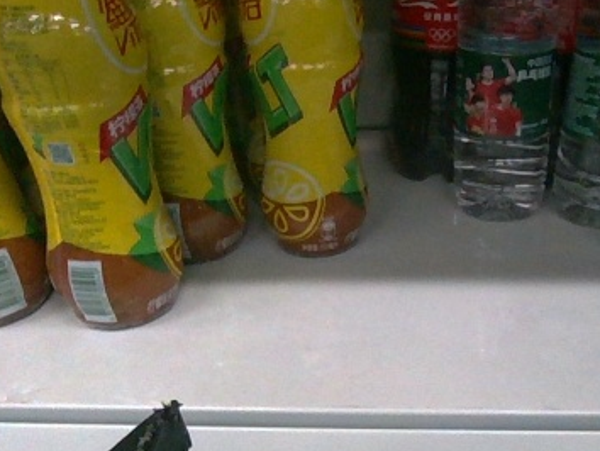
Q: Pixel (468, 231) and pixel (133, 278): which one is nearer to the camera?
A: Pixel (133, 278).
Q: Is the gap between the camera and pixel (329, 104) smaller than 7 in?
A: No.
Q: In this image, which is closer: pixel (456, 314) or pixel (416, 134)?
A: Pixel (456, 314).
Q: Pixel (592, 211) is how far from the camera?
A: Approx. 17.1 in.
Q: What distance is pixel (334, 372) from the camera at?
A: Approx. 12.9 in.
